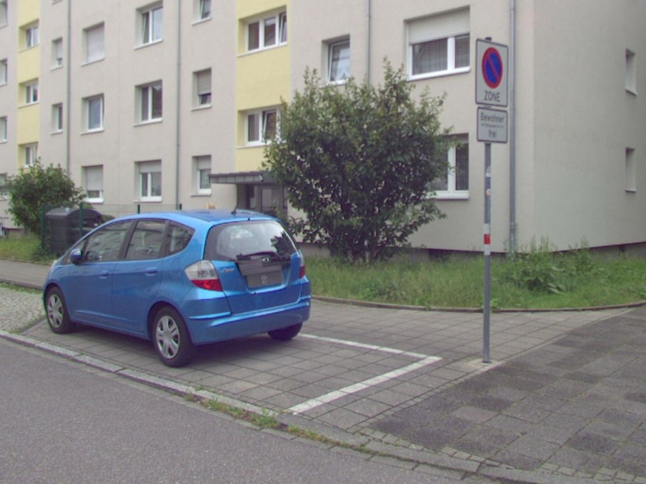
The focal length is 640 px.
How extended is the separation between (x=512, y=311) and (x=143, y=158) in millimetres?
16625

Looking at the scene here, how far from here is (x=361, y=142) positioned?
1169cm

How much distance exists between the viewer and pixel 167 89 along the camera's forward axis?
70.4ft

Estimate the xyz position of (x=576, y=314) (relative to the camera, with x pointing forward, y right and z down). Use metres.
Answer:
(8.93, 3.49, 0.96)

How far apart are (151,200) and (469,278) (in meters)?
15.2

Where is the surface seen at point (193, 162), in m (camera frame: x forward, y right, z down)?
(20.70, -4.26, -2.54)

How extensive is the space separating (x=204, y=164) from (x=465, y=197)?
9.50m

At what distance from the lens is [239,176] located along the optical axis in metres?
17.5

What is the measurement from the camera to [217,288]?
235 inches

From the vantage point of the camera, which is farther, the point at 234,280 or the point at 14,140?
the point at 14,140

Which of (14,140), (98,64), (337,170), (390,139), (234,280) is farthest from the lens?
(14,140)

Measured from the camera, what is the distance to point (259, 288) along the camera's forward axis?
6419mm

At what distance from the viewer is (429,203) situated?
12.0m

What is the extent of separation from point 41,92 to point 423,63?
1951 cm

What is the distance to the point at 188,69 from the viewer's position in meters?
20.6

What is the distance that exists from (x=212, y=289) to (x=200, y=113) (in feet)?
49.4

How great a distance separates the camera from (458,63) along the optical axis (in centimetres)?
1468

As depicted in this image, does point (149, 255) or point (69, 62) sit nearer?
point (149, 255)

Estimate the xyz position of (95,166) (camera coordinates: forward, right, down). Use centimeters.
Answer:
(2474, -891, -287)

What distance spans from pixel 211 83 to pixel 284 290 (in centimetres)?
1464

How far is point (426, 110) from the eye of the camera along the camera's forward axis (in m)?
12.2

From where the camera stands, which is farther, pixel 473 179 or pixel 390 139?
pixel 473 179

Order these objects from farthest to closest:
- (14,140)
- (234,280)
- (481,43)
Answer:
(14,140), (234,280), (481,43)
